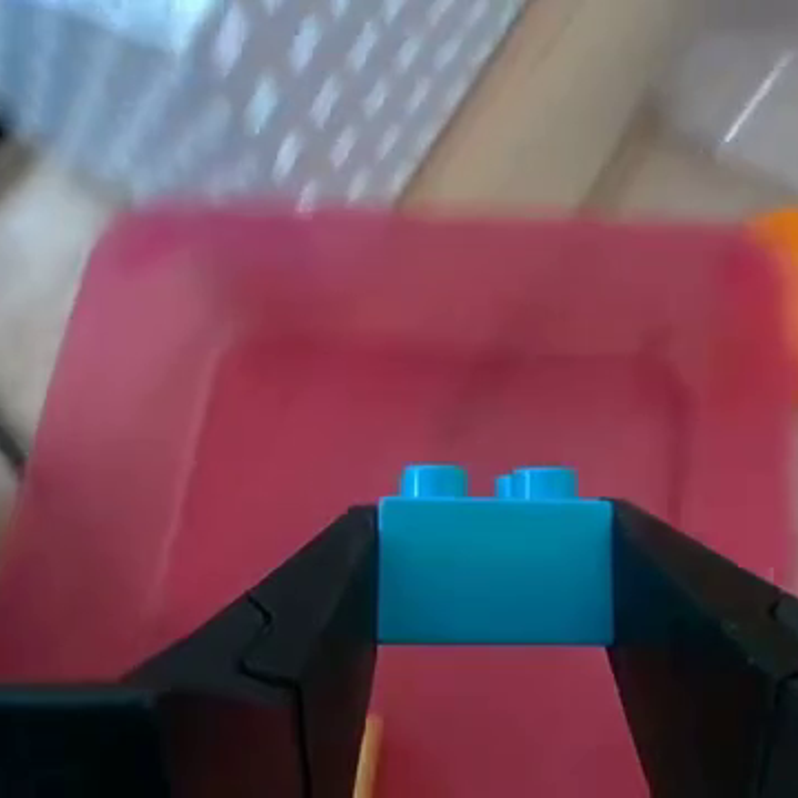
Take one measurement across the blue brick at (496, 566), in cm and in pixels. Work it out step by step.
Actual size ≈ 1.9 cm
Endpoints: (496, 497), (496, 643)
Apparent size = 643 - 497 = 146 px
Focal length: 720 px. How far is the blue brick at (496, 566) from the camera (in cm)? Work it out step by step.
Depth = focal length * actual size / apparent size = 720 * 1.9 / 146 = 9.4 cm
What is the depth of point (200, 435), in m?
0.25
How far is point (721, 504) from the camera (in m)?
0.22
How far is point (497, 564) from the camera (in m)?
0.09
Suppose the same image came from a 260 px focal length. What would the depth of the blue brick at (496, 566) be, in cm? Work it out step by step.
Depth = focal length * actual size / apparent size = 260 * 1.9 / 146 = 3.4 cm
